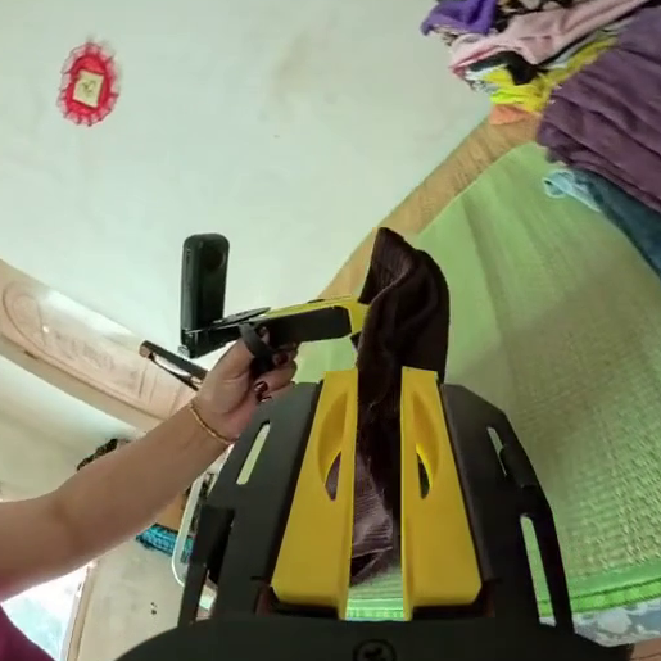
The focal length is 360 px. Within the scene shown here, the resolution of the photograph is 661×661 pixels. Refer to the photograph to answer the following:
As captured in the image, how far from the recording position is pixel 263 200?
155.9 cm

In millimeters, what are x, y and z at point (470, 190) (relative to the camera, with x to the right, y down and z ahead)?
(402, -429, 996)

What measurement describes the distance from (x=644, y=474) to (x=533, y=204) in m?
0.621

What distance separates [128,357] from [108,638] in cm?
316.0

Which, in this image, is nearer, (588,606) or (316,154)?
(588,606)

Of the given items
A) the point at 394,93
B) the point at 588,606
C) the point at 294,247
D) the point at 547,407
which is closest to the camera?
the point at 588,606

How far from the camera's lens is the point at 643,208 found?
0.958 feet

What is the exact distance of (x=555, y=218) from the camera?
2.025 ft

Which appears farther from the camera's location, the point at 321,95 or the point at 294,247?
the point at 294,247

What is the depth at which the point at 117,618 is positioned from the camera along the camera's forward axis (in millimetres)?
2820

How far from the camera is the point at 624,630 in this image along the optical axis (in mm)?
215

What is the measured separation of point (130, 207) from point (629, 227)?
1.916 meters

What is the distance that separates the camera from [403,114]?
1.257 metres

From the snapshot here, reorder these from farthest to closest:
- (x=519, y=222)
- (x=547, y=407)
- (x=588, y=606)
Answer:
(x=519, y=222)
(x=547, y=407)
(x=588, y=606)

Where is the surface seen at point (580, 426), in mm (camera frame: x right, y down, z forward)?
(320, 116, 380)

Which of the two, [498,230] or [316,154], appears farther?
[316,154]

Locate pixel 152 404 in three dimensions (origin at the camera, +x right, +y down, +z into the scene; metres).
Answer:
(-1.653, 0.630, 3.093)

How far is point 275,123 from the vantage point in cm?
133.8

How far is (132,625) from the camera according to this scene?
284.5cm

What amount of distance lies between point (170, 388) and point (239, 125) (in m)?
2.162

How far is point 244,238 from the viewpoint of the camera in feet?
5.556

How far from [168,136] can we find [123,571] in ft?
13.960

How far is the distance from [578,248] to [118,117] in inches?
69.78
